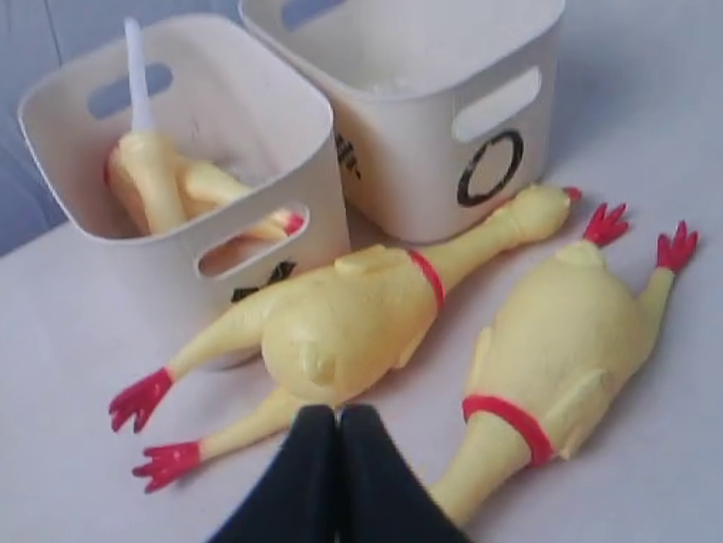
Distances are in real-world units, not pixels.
Q: Straight-line distance, point column 318, row 495 to point column 377, row 485? Use a full sentence.
A: The Euclidean distance from point column 318, row 495 to point column 377, row 485 measures 0.8 cm.
Q: Straight-line distance, point column 588, row 50 to point column 47, row 409? Use a full sentence.
A: The Euclidean distance from point column 588, row 50 to point column 47, row 409 measures 59.3 cm.
Q: Straight-line distance, point column 574, row 466 to point column 0, row 131? Use a full sentence.
A: The Euclidean distance from point column 574, row 466 to point column 0, row 131 measures 64.5 cm.
Q: In this picture, how far from the camera is point column 588, row 50? Use a full sentence.
A: Measured from the camera, point column 588, row 50 is 71.1 cm away.
Q: Depth to point column 574, row 466, please. Use a full sentence.
A: Along the camera's viewing axis, point column 574, row 466 is 42.2 cm out.
Q: Is the distance from the camera to point column 0, row 131 smaller than the distance from the camera to point column 252, row 27? (Y/N)
A: N
